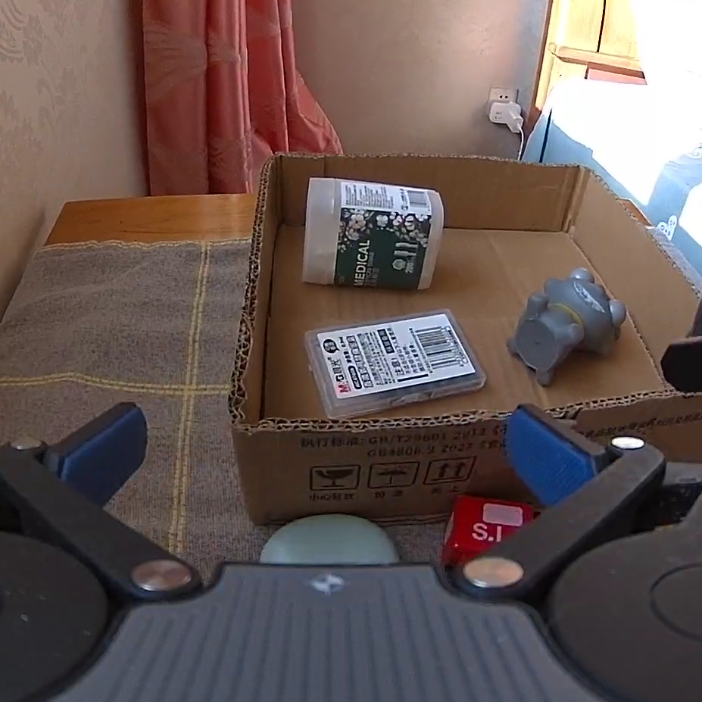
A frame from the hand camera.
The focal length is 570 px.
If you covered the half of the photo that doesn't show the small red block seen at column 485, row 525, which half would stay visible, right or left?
right
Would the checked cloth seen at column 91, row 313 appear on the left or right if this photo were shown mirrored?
right
